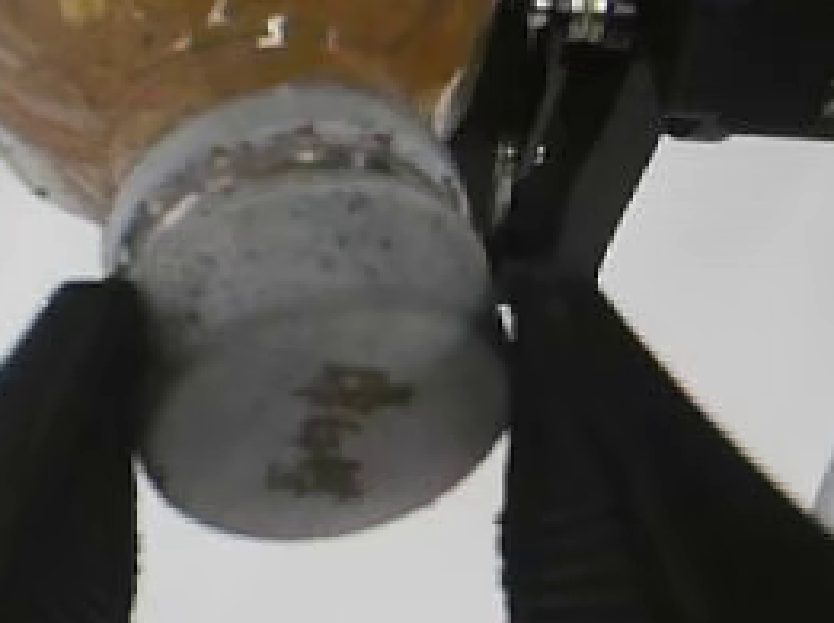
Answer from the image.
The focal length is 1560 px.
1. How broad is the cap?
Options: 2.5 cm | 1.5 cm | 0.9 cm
2.5 cm
